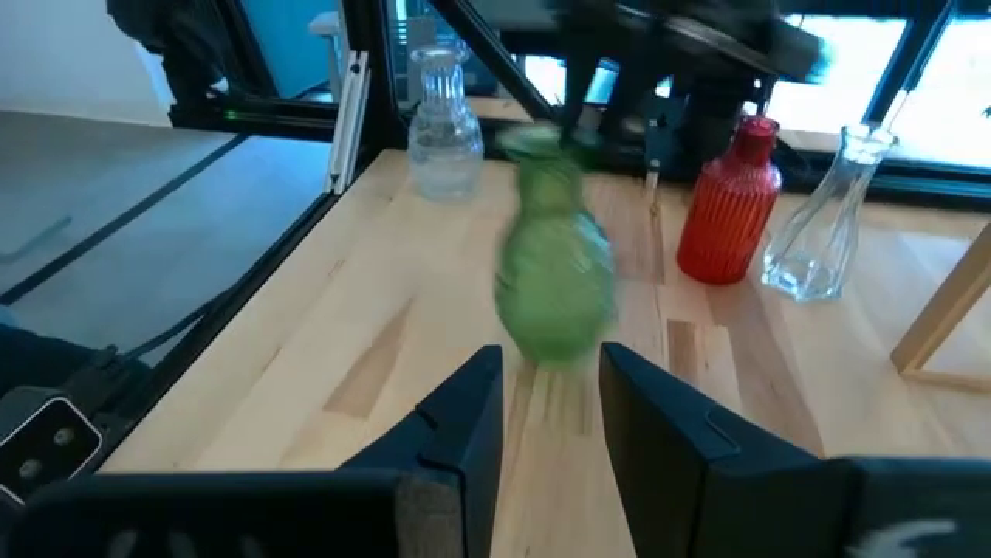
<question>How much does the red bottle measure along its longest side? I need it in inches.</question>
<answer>5 in</answer>
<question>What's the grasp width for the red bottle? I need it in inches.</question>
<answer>2 in</answer>
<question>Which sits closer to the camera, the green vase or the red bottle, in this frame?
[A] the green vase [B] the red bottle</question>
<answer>A</answer>
